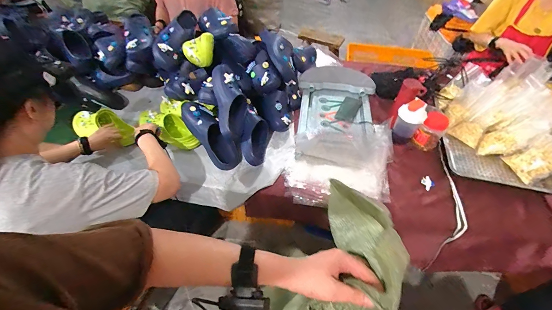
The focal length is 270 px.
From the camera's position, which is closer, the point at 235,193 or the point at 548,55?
the point at 235,193

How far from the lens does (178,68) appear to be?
1181 mm

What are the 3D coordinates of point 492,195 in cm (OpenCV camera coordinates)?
(77.5, 14.7, 99.1)

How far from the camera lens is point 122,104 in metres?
1.328

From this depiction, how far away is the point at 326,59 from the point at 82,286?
155.3cm

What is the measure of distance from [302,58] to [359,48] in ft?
3.642

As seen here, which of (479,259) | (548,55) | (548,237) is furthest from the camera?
(548,55)

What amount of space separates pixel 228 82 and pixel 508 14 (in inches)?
59.47

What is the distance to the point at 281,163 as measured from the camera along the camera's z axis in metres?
1.078

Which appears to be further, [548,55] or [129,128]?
[548,55]

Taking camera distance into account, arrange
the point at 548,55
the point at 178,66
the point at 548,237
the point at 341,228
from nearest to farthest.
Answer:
1. the point at 341,228
2. the point at 548,237
3. the point at 178,66
4. the point at 548,55

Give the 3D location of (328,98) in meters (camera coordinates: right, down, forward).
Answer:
(0.238, -0.259, 1.254)

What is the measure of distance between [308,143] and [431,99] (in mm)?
734

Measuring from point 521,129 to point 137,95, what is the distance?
1674mm

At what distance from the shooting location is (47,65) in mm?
672

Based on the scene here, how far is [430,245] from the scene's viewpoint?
1.000 meters

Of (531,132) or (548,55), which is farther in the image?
(548,55)

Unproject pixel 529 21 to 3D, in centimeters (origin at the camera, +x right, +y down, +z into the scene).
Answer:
(127.5, -67.4, 141.2)

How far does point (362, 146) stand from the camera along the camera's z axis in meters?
1.035

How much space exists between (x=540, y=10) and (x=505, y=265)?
4.124 feet

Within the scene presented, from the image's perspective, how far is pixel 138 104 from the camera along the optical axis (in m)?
1.335

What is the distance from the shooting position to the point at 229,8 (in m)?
1.518

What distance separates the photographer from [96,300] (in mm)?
292
